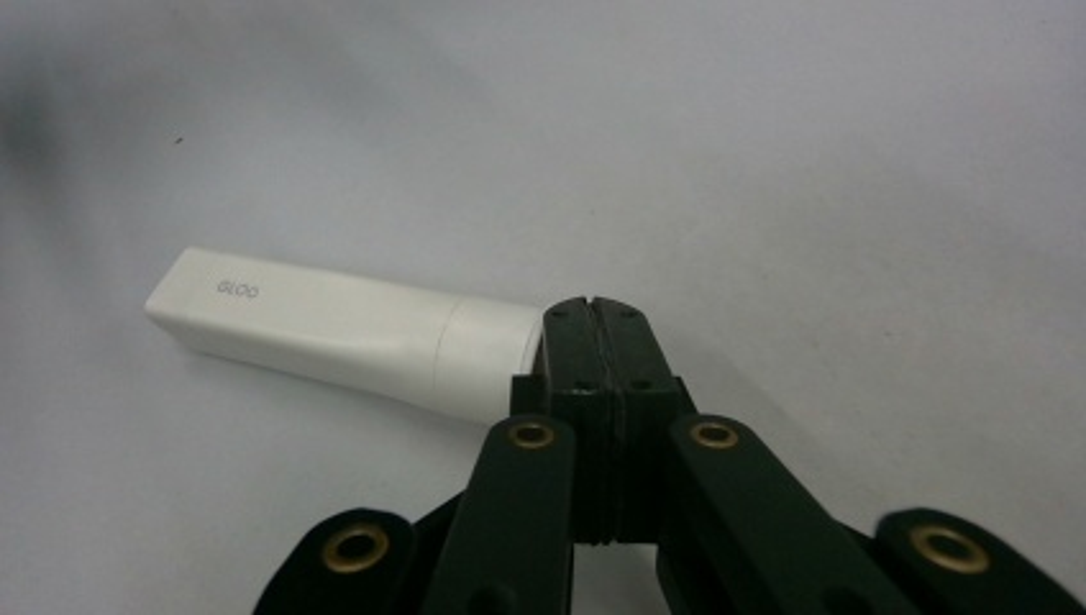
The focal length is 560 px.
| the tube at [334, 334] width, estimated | 2.3 cm. |
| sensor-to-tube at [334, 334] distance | 11.0 cm. |
